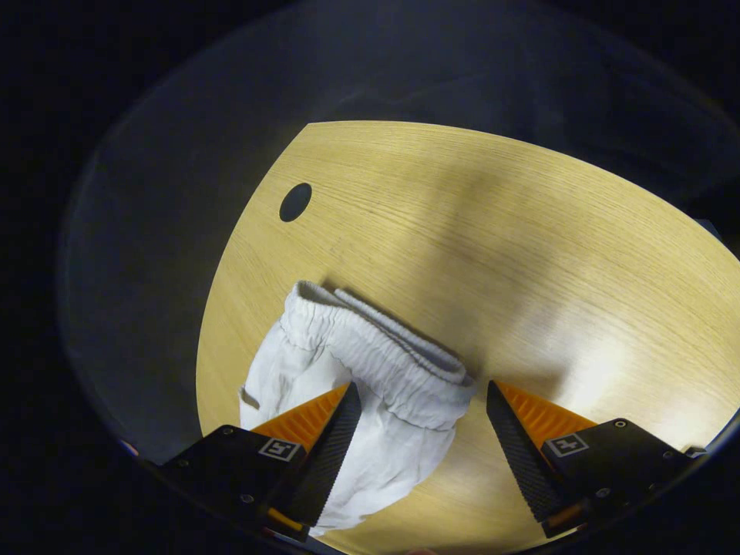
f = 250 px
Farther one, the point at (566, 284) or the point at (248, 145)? point at (248, 145)
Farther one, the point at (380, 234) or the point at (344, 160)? point at (344, 160)
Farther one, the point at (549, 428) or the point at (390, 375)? point at (390, 375)
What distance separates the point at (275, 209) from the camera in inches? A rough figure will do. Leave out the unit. 11
